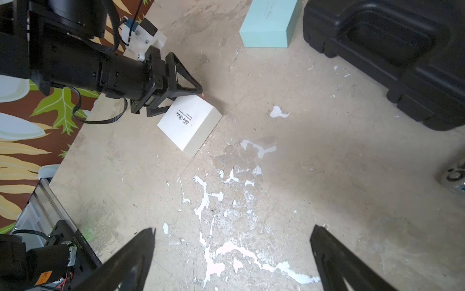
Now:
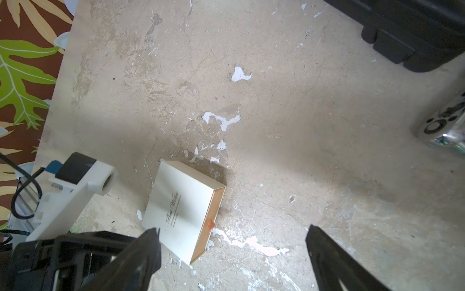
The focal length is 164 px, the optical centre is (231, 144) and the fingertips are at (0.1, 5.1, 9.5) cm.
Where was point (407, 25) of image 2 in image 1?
[428, 95]
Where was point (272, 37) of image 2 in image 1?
[307, 87]
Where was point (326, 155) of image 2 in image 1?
[357, 190]
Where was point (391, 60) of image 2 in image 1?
[412, 118]
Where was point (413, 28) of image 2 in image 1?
[433, 98]
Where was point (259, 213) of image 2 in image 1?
[292, 239]
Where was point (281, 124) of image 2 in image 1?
[315, 158]
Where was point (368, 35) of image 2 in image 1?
[393, 97]
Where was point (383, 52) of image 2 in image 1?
[405, 111]
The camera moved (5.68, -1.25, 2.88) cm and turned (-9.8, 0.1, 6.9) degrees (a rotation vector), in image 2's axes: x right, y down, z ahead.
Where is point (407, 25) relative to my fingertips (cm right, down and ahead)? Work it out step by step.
Match in image 1: (428, 95)
Lens distortion: small
Without the rotation = (428, 95) rotated by (9.8, -0.1, -6.9) degrees = (434, 37)
Parallax in x = 434 - 407 = 27 px
Pixels from centre = 434 - 231 = 203 px
Depth = (focal length * move right - pixels from centre * move ahead) / parallax = (164 * 5.68 - 203 * 2.88) / 27 = (931.52 - 584.64) / 27 = 346.88 / 27 = 12.8 cm
Right of the camera ≈ 13.9 cm
Down from the camera ≈ -8.7 cm
Offset = (right, down, depth) - fingertips = (13.9, -8.7, 12.8) - (0.1, 5.1, 9.5) = (13.8, -13.8, 3.3) cm
Between the fingers? no
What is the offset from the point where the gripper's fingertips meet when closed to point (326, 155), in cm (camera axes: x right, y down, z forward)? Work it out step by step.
Match in image 1: (357, 190)
Lens distortion: small
Without the rotation = (357, 190) rotated by (9.8, -0.1, -6.9) degrees = (356, 146)
Parallax in x = 356 - 326 = 30 px
Pixels from centre = 356 - 231 = 125 px
Depth = (focal length * move right - pixels from centre * move ahead) / parallax = (164 * 5.68 - 125 * 2.88) / 30 = (931.52 - 360) / 30 = 571.52 / 30 = 19.1 cm
Right of the camera ≈ 11.1 cm
Down from the camera ≈ 1.1 cm
Offset = (right, down, depth) - fingertips = (11.1, 1.1, 19.1) - (0.1, 5.1, 9.5) = (11.0, -4.0, 9.6) cm
Between the fingers? no
